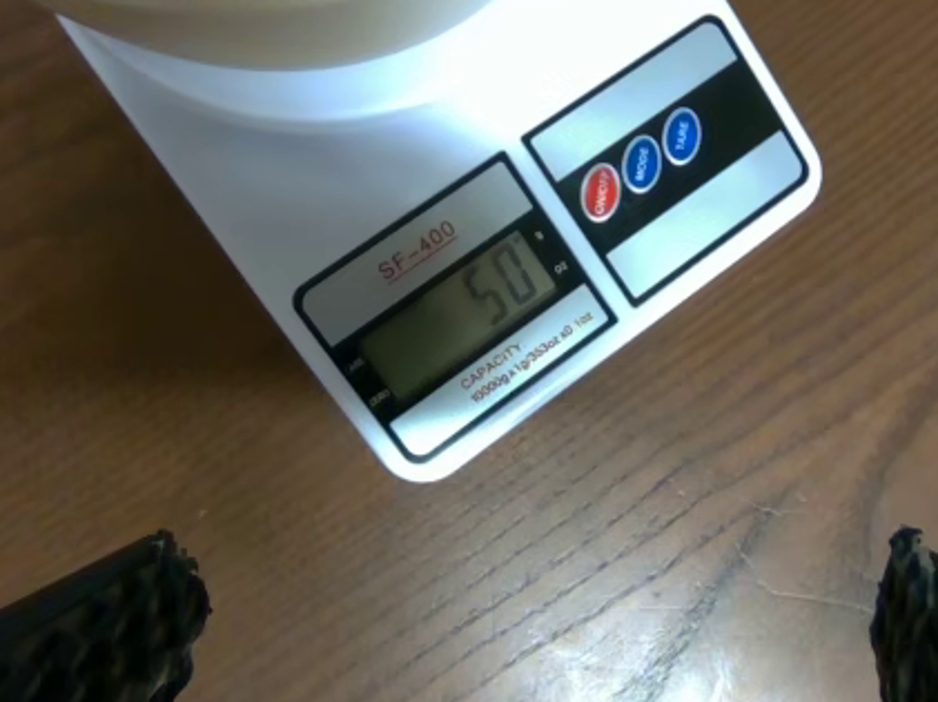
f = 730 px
For this image, determine the depth of the bowl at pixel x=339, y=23.
A. 14.1 inches
B. 25.1 inches
C. 7.9 inches
D. 4.5 inches
D.
Gripper pointing at the scale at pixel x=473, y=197 with under 2 inches of offset from its axis?
A. No
B. Yes
B.
what's the side-to-side gap from the fingers to the bowl
A. right: 1.2 inches
B. left: 1.2 inches
B.
How far forward is the scale, measured from the fingertips along where the gripper points?
A. 9.9 inches
B. 4.6 inches
B.
